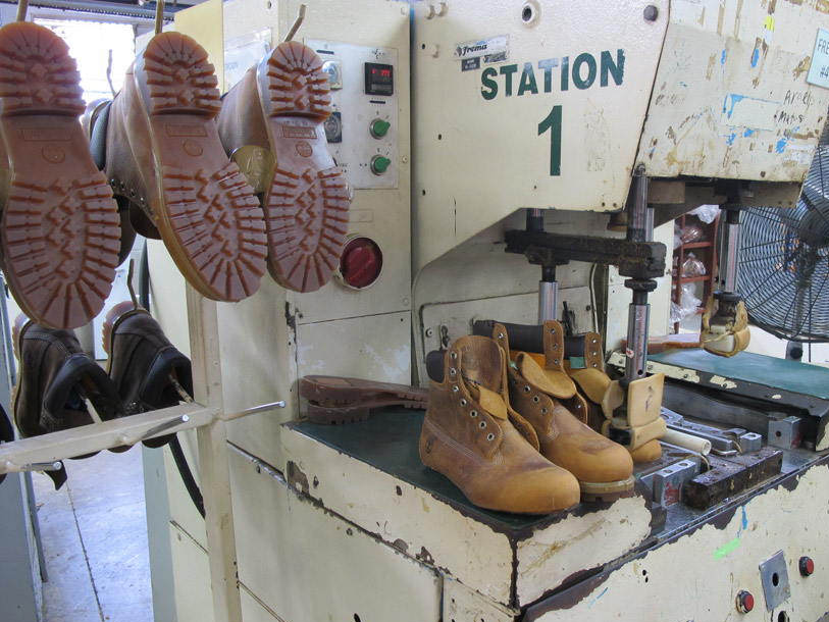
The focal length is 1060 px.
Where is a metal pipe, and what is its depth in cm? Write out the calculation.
Pixel: (638, 297)
Opposite edges: (632, 380), (640, 166)
Apparent size = √((640 − 632)² + (380 − 166)²) = 214 px
Actual size ≈ 29.4 cm
Depth = focal length × actual size / apparent size = 1060 × 29.4 / 214 = 145.6 cm
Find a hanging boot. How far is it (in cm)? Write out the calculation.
Pixel: (185, 168)
Opposite edges: (142, 52), (231, 301)
Apparent size = √((231 − 142)² + (301 − 52)²) = 264 px
Actual size ≈ 30.4 cm
Depth = focal length × actual size / apparent size = 1060 × 30.4 / 264 = 122.1 cm
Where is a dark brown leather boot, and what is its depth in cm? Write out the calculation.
Pixel: (289, 162)
Opposite edges: (270, 52), (311, 291)
Apparent size = √((311 − 270)² + (291 − 52)²) = 242 px
Actual size ≈ 30.0 cm
Depth = focal length × actual size / apparent size = 1060 × 30.0 / 242 = 131.4 cm
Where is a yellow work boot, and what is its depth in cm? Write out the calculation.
Pixel: (563, 417)
Opposite edges: (500, 323), (614, 495)
Apparent size = √((614 − 500)² + (495 − 323)²) = 206 px
Actual size ≈ 26.3 cm
Depth = focal length × actual size / apparent size = 1060 × 26.3 / 206 = 135.3 cm
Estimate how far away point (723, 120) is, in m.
1.40
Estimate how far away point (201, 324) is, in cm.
139.7
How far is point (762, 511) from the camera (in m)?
1.51
